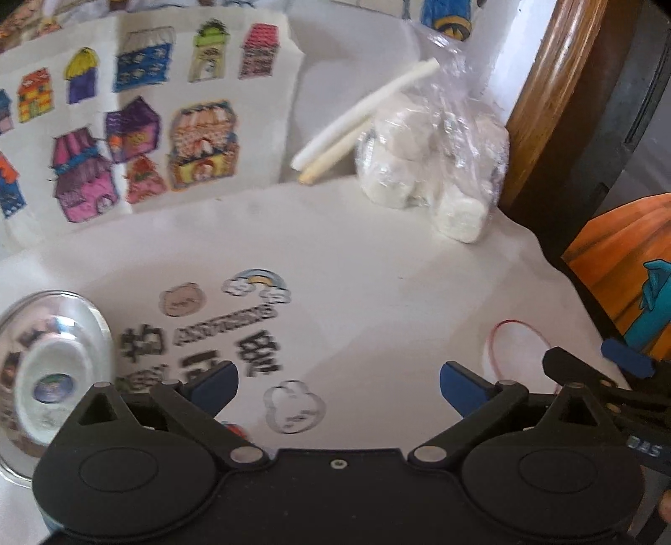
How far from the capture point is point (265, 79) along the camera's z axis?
0.269 m

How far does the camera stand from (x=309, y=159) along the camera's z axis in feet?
1.207

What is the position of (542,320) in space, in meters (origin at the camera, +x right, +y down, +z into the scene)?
(0.252, 0.038, 0.329)

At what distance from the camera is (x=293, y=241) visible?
0.323 m

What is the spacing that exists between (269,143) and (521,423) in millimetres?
359

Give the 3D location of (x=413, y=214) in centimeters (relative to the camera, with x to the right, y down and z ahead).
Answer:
(9.9, -10.0, 40.0)

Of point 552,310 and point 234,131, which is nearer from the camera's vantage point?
point 234,131

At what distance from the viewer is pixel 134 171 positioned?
266mm

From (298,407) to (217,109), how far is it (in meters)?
0.295

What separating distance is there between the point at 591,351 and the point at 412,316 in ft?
0.911

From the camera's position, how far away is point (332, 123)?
0.354m

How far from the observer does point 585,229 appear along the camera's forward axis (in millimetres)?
522

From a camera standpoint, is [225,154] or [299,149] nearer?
[225,154]

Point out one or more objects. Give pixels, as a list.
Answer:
- glass bowl (51, 369)

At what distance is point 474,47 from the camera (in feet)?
1.095

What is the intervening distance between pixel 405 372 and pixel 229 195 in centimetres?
27.3

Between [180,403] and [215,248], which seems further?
[215,248]

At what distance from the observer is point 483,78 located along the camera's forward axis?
0.394m
